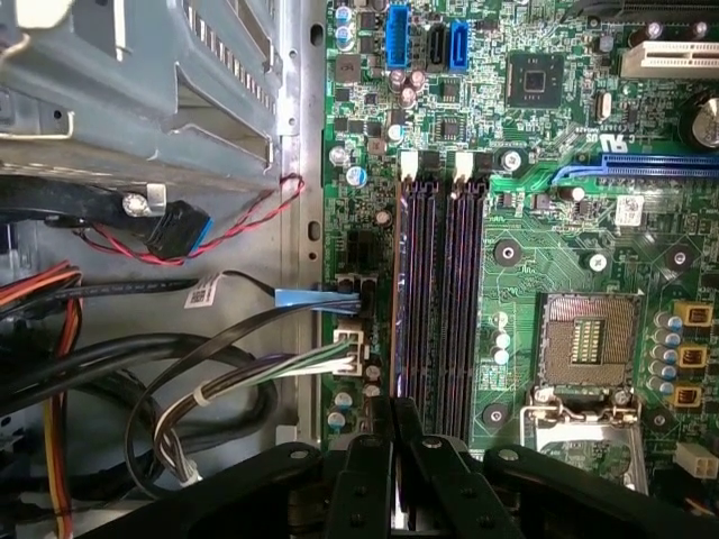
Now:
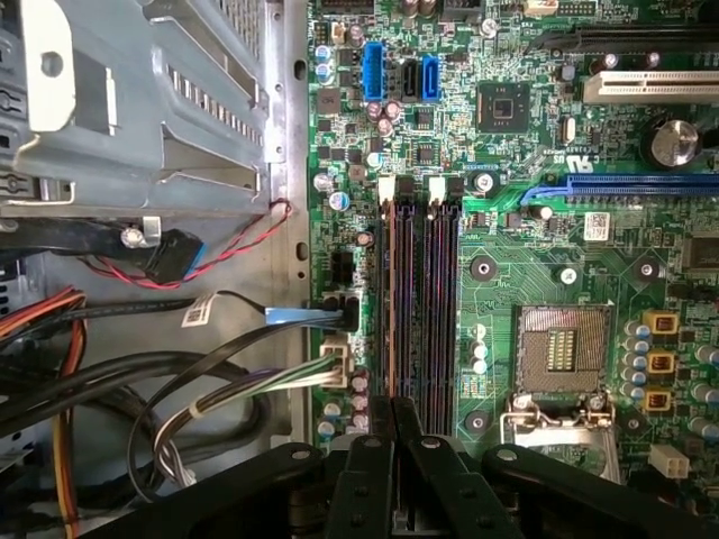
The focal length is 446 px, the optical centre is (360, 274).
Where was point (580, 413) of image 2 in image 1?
[604, 408]
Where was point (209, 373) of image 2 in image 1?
[213, 358]
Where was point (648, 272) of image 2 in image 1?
[682, 260]
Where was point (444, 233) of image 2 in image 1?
[468, 213]
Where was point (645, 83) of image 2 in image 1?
[691, 55]
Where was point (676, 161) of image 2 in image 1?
[718, 141]
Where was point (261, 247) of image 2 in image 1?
[270, 226]
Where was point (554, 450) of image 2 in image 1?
[575, 447]
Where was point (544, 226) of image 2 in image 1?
[573, 209]
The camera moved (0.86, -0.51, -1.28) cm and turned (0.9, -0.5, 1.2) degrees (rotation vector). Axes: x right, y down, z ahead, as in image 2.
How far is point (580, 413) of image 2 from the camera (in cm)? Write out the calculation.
Same point in image 1: (604, 408)
Lens distortion: small
With the camera's turn undone = (604, 408) rotated by (-0.9, 0.5, -1.2) degrees = (613, 411)
Shift in x = 613 - 580 = 33 px
Pixels from centre = 613 - 360 = 253 px
Depth = (focal length * move right - pixels from centre * move ahead) / shift = (446 * 0.86 - 253 * (-1.28)) / 33 = (383.56 - (-323.84)) / 33 = 707.4 / 33 = 21.4 cm
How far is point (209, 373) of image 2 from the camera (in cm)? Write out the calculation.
Same point in image 1: (213, 358)
Lens distortion: small
With the camera's turn undone = (213, 358) rotated by (-0.9, 0.5, -1.2) degrees = (219, 368)
Shift in x = 219 - 209 = 10 px
Pixels from centre = 219 - 360 = -141 px
Depth = (focal length * move right - pixels from centre * move ahead) / shift = (446 * 0.86 - (-141) * (-1.28)) / 10 = (383.56 - 180.48) / 10 = 203.08 / 10 = 20.3 cm
